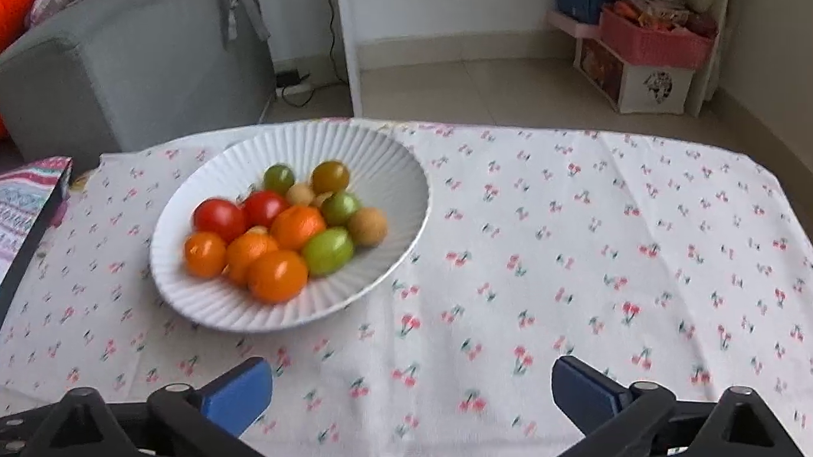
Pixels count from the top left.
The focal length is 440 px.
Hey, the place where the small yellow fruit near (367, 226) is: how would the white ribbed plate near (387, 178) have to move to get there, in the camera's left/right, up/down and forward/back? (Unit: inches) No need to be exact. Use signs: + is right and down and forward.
[0, 2, -2]
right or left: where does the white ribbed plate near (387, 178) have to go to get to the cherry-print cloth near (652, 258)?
right
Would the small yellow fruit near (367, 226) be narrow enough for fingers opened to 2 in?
Yes
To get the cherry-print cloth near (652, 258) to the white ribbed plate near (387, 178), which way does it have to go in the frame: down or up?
up
